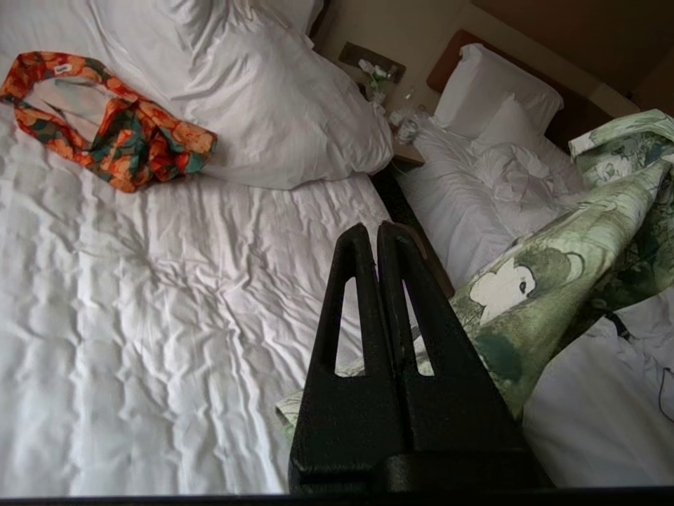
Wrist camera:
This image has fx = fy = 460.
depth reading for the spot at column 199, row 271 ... 34.4 inches
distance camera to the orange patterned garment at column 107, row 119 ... 35.2 inches
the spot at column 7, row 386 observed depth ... 22.5 inches
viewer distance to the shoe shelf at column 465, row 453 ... no shoe shelf in view
